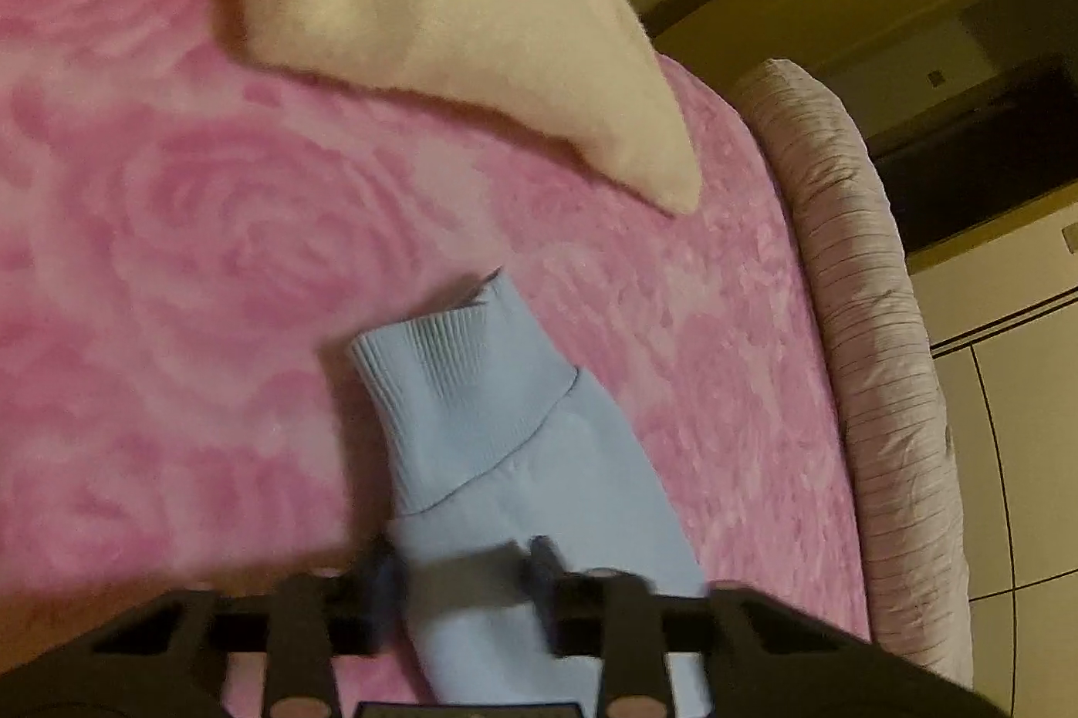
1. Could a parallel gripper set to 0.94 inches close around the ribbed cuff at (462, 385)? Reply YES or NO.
NO
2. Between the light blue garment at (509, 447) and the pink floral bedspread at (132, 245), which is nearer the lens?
The pink floral bedspread
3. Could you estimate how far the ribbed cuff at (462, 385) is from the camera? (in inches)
Roughly 7.0 inches
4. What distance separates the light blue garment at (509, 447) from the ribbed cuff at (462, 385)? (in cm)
Roughly 2.6 centimeters
